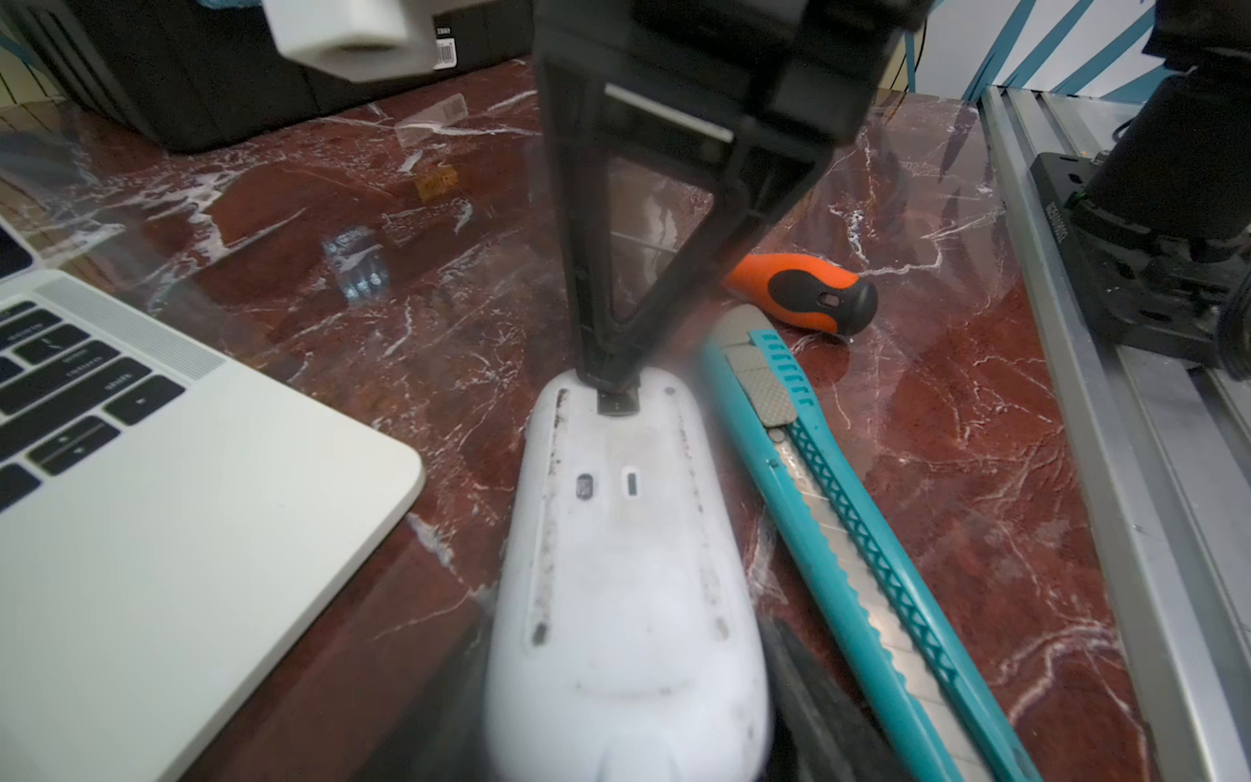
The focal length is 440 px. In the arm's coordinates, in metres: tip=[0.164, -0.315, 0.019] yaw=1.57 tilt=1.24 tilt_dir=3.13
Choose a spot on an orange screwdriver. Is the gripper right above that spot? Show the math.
Orange screwdriver: at (801, 289)
Where the gripper would land: (626, 635)
Gap right in the image ≈ 0.071 m
Gap up in the image ≈ 0.119 m
Image right, in the arm's axes = (cos(yaw), sin(yaw)) = (cos(1.57), sin(1.57)) = (0.001, 1.000)
Image up, in the arm's axes = (-sin(yaw), cos(yaw)) = (-1.000, 0.001)
Move = gap right · image right + gap up · image up = 0.071 · (0.001, 1.000) + 0.119 · (-1.000, 0.001) = (-0.119, 0.071) m
New position = tip + move = (0.164, -0.315) + (-0.119, 0.071) = (0.045, -0.244) m
Distance to move = √((-0.119)² + 0.071²) = 0.139 m
Lined up (within 0.02 m)? 0.139 ≥ 0.02, so no
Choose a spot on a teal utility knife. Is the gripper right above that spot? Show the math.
Teal utility knife: at (953, 739)
Where the gripper would land: (626, 635)
Gap right in the image ≈ 0.070 m
Gap up in the image ≈ -0.016 m
Image right, in the arm's axes = (cos(yaw), sin(yaw)) = (cos(1.57), sin(1.57)) = (0.001, 1.000)
Image up, in the arm's axes = (-sin(yaw), cos(yaw)) = (-1.000, 0.001)
Move = gap right · image right + gap up · image up = 0.070 · (0.001, 1.000) + (-0.016) · (-1.000, 0.001) = (0.016, 0.070) m
New position = tip + move = (0.164, -0.315) + (0.016, 0.070) = (0.180, -0.245) m
Distance to move = √(0.016² + 0.070²) = 0.072 m
Lined up (within 0.02 m)? 0.072 ≥ 0.02, so no
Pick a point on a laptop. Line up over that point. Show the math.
Laptop: at (197, 500)
Where the gripper would land: (626, 635)
Gap right in the image ≈ -0.118 m
Gap up in the image ≈ 0.032 m
Image right, in the arm's axes = (cos(yaw), sin(yaw)) = (cos(1.57), sin(1.57)) = (0.001, 1.000)
Image up, in the arm's axes = (-sin(yaw), cos(yaw)) = (-1.000, 0.001)
Move = gap right · image right + gap up · image up = -0.118 · (0.001, 1.000) + 0.032 · (-1.000, 0.001) = (-0.032, -0.118) m
New position = tip + move = (0.164, -0.315) + (-0.032, -0.118) = (0.132, -0.433) m
Distance to move = √((-0.032)² + (-0.118)²) = 0.122 m
Lined up before moving (within 0.02 m)? 0.122 ≥ 0.02, so no
